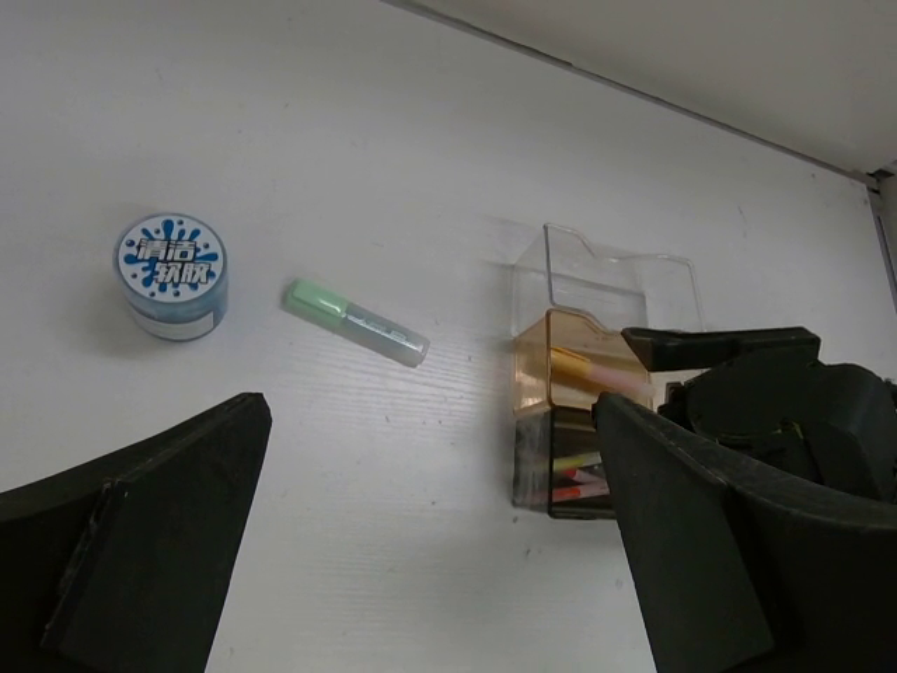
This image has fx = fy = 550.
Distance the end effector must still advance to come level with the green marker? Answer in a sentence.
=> The fingertips would come level with the green marker after a forward move of 19.9 cm.
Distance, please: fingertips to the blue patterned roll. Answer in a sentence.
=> From the fingertips, the distance to the blue patterned roll comes to 24.9 cm.
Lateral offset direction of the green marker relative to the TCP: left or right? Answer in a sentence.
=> To center on the green marker, the arm must translate left.
